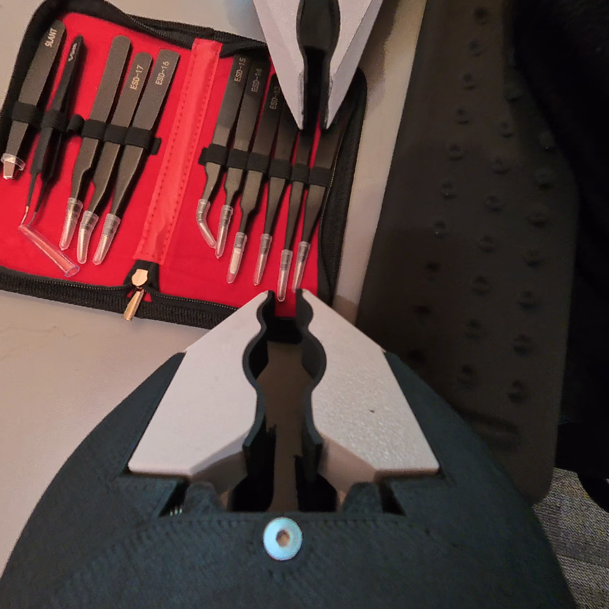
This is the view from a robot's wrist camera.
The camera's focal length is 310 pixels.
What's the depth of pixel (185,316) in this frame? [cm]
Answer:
14.5 cm.
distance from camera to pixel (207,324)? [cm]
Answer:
14.5 cm.
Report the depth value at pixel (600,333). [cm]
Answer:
21.7 cm.
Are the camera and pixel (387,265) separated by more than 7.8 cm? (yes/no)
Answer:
Yes.
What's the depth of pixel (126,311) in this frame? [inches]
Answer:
5.5 in.
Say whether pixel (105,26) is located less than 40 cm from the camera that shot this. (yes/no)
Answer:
Yes.
